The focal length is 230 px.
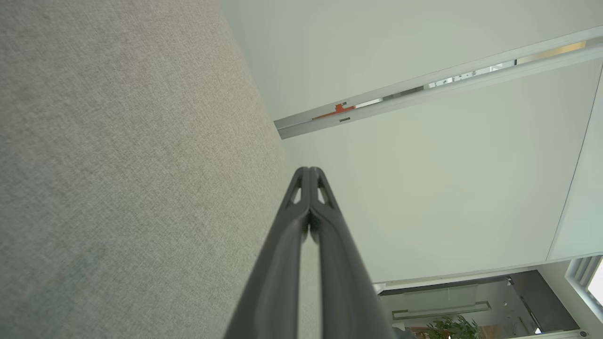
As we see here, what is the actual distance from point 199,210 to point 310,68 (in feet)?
1.911

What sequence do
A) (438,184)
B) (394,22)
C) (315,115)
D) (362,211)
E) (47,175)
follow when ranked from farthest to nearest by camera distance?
(362,211) → (438,184) → (315,115) → (394,22) → (47,175)

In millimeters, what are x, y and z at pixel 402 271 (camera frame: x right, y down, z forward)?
(505, 551, 1148)

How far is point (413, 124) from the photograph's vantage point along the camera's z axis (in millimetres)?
738

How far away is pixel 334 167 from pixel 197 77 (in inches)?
26.20

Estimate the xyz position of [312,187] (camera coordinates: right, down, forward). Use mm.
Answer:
(4, 9, 89)

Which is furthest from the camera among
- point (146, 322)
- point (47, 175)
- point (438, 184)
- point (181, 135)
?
point (438, 184)

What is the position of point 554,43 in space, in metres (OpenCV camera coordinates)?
(0.664, -0.313, 0.562)

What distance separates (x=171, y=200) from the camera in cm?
18.2

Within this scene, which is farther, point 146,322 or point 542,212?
point 542,212

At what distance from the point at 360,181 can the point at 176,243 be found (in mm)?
771

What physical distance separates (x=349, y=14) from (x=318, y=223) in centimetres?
67.1

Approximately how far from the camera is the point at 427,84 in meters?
0.672

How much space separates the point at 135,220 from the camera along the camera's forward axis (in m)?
0.154

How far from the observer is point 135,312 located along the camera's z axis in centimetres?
14.3

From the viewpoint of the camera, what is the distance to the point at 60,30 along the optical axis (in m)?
0.133

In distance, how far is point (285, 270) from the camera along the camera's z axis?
62 mm

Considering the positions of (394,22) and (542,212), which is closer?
(394,22)

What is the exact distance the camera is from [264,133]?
1.244 feet

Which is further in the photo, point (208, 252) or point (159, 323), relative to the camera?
point (208, 252)

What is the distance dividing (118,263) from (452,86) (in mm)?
815

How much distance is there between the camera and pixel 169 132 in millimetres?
195

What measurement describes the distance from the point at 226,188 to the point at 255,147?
9.8cm
